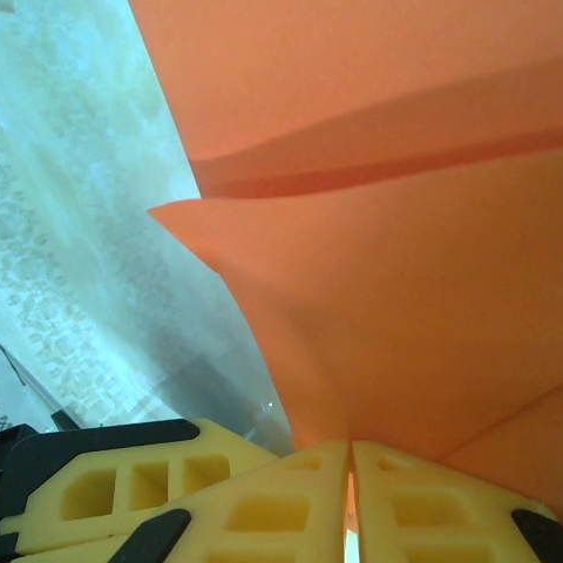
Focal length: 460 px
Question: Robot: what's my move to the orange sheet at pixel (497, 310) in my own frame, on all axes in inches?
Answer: right: 0.7 inches, up: 1.7 inches, back: 0.6 inches

